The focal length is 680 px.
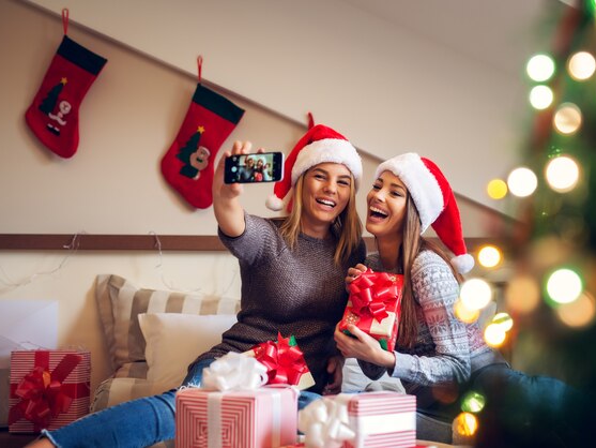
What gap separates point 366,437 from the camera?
112cm

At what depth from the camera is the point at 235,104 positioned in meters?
2.67

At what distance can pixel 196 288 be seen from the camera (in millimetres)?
2591

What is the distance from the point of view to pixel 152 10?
2.66 metres

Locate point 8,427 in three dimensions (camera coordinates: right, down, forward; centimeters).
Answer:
(-100, 70, 238)

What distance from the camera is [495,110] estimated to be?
2.59 meters

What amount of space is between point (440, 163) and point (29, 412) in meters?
1.68

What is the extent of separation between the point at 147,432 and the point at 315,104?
5.13ft

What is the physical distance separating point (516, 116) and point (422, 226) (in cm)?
93

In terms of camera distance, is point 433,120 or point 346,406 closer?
point 346,406

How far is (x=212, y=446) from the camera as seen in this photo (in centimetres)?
119

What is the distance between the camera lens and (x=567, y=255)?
81cm

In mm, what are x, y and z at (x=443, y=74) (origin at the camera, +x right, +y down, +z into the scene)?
(560, -574, 2626)

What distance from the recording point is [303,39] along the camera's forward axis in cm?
268

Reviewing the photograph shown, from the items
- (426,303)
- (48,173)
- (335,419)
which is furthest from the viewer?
(48,173)

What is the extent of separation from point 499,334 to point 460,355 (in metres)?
0.73

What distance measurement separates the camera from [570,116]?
831mm

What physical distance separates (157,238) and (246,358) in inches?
53.6

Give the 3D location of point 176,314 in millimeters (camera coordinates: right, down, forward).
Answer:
(-401, 297, 2257)

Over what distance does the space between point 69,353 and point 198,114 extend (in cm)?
98

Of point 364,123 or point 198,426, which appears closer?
point 198,426

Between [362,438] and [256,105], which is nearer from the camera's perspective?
[362,438]

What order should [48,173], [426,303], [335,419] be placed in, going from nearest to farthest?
[335,419] → [426,303] → [48,173]
